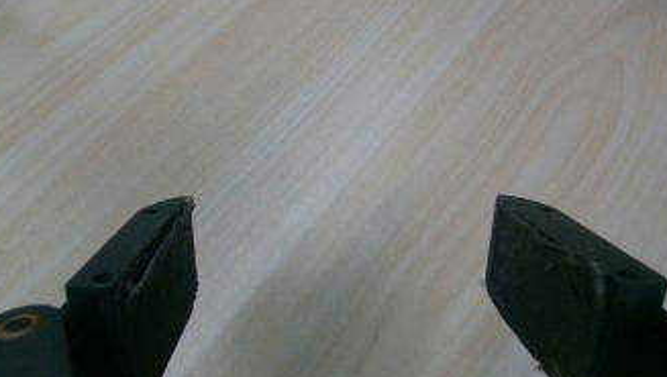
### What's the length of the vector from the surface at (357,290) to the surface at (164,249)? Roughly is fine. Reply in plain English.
Just about 71 mm.

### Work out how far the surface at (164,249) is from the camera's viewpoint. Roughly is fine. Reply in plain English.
It's 79 mm away.

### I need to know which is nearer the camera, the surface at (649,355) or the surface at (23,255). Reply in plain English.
It's the surface at (649,355).

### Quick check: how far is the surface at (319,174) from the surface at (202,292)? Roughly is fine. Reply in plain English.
Looks like 54 mm.

